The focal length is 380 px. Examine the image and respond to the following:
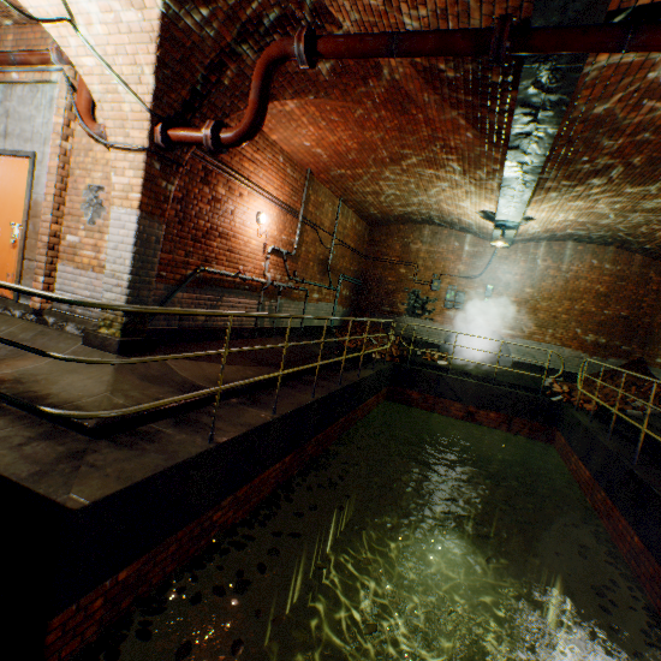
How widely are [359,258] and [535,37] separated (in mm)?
10722

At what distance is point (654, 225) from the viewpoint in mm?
8883

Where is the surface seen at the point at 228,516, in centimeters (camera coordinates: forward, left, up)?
(446, 116, -213)

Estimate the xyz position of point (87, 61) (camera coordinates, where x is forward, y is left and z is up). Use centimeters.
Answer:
(464, 285, 316)

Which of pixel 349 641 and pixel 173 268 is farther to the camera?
pixel 349 641

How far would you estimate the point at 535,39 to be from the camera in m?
3.32

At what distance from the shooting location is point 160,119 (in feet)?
15.6

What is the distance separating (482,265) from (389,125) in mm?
7602

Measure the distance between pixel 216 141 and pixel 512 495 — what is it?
11237 mm

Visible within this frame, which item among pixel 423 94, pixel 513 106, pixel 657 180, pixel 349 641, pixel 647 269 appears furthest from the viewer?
pixel 647 269

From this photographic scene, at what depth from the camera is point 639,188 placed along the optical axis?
7.13m

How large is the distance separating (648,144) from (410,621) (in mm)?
10082

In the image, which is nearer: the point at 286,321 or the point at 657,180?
the point at 657,180

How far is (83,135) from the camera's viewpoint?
5555mm

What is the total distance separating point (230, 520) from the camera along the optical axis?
451cm

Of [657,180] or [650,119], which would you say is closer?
[650,119]

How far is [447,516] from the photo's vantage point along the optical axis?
1130 centimetres

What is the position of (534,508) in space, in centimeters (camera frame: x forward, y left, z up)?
(1046, -567, -495)

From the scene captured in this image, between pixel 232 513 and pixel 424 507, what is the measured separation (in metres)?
8.70

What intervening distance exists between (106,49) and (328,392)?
5.42 m

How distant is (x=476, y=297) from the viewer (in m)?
13.0

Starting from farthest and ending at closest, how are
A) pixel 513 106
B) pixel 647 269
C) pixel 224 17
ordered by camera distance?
1. pixel 647 269
2. pixel 513 106
3. pixel 224 17

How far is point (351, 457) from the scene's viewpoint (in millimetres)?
9400
